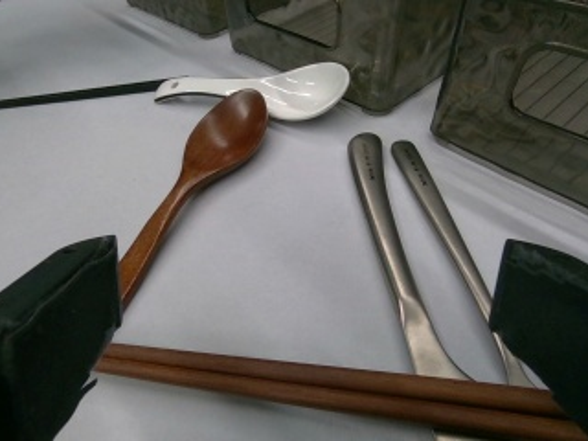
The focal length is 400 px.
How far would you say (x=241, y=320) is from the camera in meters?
0.155

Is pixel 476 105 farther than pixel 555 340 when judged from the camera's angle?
Yes

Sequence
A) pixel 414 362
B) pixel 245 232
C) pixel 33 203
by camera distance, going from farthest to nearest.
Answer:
pixel 33 203 > pixel 245 232 > pixel 414 362

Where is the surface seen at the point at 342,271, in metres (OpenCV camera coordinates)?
(0.020, 0.021, 0.168)

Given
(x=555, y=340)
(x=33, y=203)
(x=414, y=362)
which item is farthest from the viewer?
(x=33, y=203)

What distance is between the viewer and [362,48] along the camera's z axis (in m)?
0.217

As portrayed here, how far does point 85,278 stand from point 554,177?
19.1 centimetres

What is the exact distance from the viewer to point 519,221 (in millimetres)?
180

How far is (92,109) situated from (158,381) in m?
0.212

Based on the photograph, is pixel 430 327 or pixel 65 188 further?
pixel 65 188

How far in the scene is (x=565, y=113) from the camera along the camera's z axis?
8.87 inches

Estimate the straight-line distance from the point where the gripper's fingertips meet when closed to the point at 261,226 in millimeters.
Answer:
76

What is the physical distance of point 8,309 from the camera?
2.26 inches

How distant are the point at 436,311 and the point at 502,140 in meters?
0.091

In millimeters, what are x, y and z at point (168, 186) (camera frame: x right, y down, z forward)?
(-68, -18, 209)

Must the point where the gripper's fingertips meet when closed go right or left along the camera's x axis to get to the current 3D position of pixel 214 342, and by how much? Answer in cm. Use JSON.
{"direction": "left", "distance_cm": 3.1}

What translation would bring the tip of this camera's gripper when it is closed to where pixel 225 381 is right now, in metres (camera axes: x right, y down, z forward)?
(-0.023, 0.044, 0.015)

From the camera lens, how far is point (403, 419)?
0.395 feet

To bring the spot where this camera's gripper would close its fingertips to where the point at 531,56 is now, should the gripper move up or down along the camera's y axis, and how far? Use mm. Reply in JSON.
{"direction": "up", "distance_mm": 73}

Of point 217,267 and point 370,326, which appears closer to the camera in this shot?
point 370,326

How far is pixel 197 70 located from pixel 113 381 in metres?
0.229

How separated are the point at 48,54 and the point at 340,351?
359 millimetres

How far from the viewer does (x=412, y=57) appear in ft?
0.742

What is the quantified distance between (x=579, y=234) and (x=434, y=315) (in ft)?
0.247

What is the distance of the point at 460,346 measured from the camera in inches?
5.67

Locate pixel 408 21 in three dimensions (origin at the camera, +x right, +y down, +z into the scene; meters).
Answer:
(0.057, -0.101, 0.206)

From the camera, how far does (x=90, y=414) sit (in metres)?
0.133
